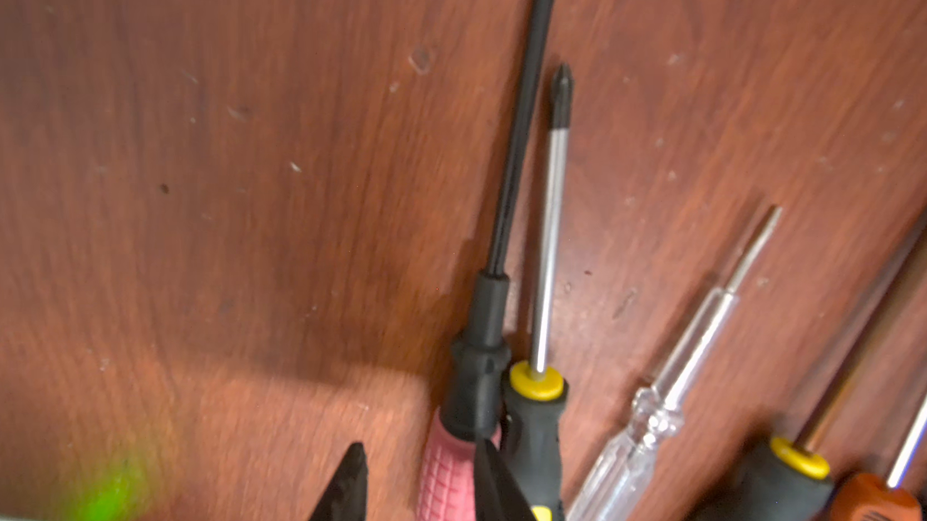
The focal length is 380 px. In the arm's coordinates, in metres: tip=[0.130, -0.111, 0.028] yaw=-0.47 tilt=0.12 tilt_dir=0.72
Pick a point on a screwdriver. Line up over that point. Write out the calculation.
Screwdriver: at (447, 481)
Going straight down, the gripper lands at: (416, 388)
Error right in the image ≈ 0.007 m
Error up in the image ≈ -0.014 m
Image right, in the arm's axes = (cos(yaw), sin(yaw)) = (cos(-0.47), sin(-0.47)) = (0.892, -0.453)
Image up, in the arm's axes = (-sin(yaw), cos(yaw)) = (0.453, 0.892)
Move = error right × image right + error up × image up = 0.007 × (0.892, -0.453) + (-0.014) × (0.453, 0.892) = (0.000, -0.016) m
New position = tip + move = (0.130, -0.111) + (0.000, -0.016) = (0.130, -0.127) m
Length of the move = √(0.000² + (-0.016)²) = 0.016 m
Lined up before moving (within 0.02 m)? 0.016 < 0.02, so yes
